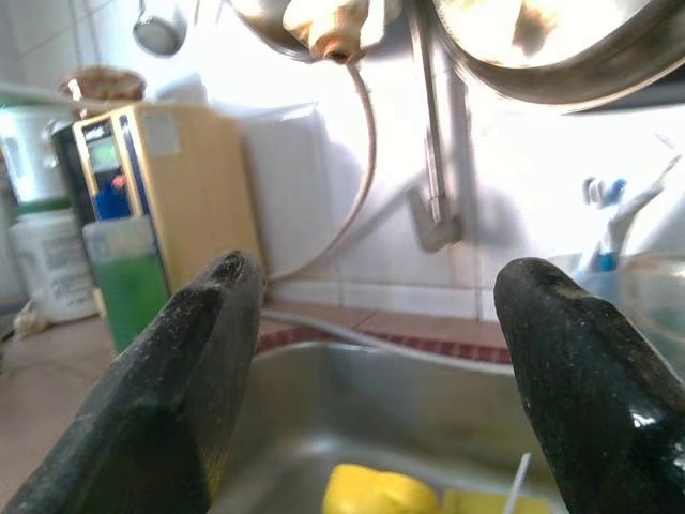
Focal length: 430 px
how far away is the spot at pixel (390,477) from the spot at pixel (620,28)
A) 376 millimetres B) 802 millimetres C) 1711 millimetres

A

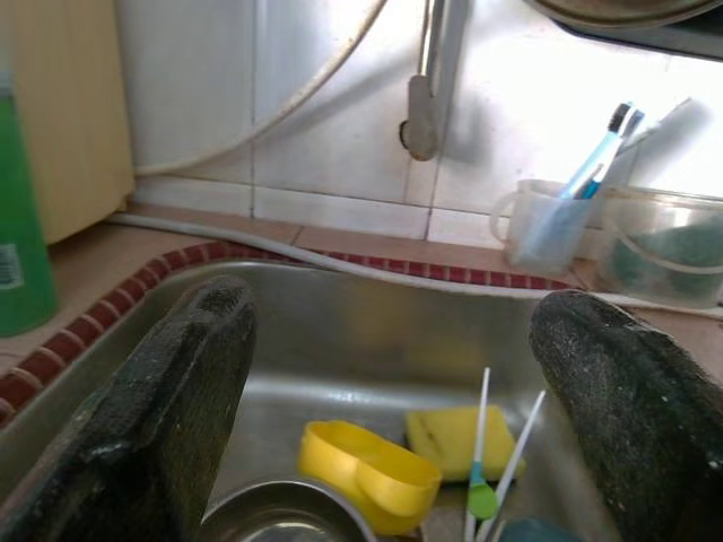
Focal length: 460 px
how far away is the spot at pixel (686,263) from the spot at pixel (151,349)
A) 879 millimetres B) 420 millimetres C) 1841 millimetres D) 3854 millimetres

B

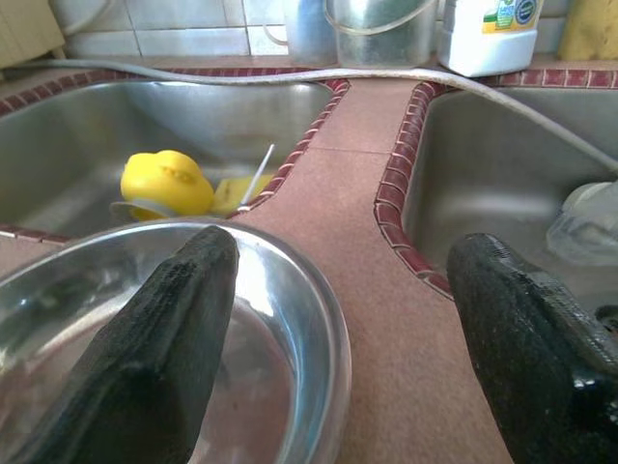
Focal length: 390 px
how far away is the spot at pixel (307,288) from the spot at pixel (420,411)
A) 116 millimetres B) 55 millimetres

B

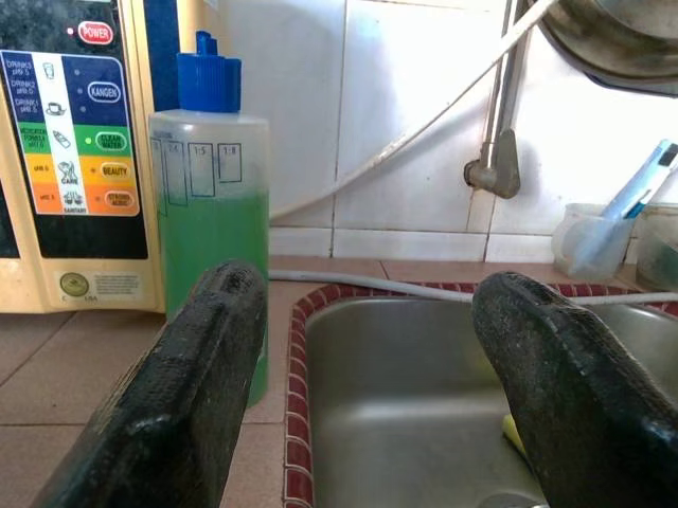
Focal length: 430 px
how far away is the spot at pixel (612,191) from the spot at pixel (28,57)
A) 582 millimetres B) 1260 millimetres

A

